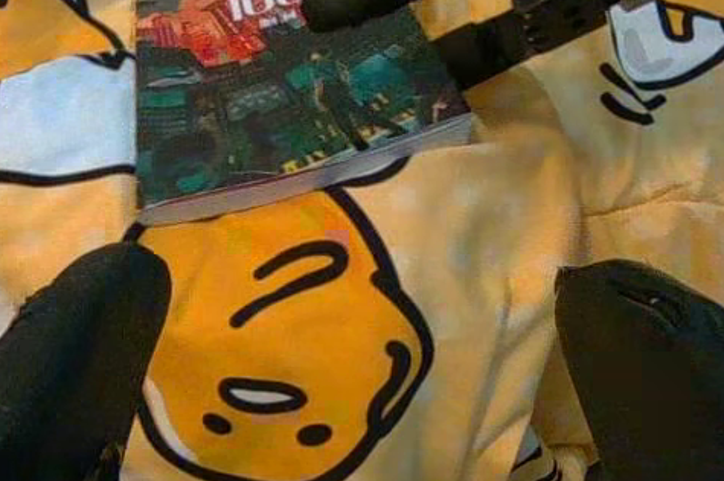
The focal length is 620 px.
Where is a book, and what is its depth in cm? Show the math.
Position in the image: (261, 111)
Endpoints: (138, 106), (418, 24)
Size in the image = √((418 − 138)² + (106 − 24)²) = 292 px
Real size ≈ 13.8 cm
Distance from the camera = focal length × real size ÷ size in the image = 620 × 13.8 ÷ 292 = 29.3 cm
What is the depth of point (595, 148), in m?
0.315
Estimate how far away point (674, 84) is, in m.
0.338
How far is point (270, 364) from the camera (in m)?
0.235
